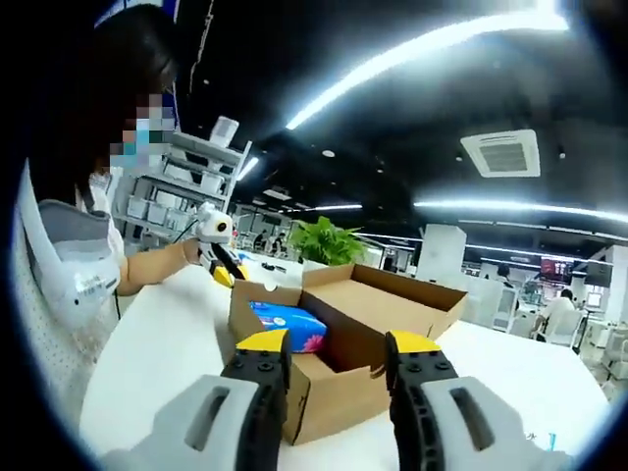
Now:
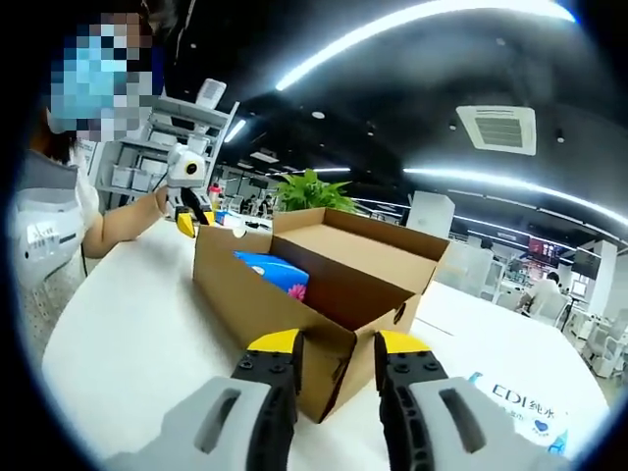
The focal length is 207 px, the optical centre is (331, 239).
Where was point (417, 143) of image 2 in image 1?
[426, 177]
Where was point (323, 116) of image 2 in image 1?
[333, 154]
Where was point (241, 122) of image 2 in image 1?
[254, 160]
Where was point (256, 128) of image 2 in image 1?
[268, 165]
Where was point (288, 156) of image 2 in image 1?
[301, 194]
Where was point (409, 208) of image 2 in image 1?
[421, 241]
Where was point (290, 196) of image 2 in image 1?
[306, 243]
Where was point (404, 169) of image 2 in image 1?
[415, 203]
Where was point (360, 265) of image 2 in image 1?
[374, 317]
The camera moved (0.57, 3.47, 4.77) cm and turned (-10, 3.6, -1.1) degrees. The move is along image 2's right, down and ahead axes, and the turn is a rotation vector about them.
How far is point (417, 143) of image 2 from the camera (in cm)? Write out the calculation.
Match in image 1: (426, 177)
Lens distortion: too large to triangulate
Estimated depth ≈ 309.6 cm
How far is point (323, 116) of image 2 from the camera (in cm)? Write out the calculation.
Match in image 1: (333, 154)
Lens distortion: too large to triangulate
Estimated depth ≈ 316.8 cm
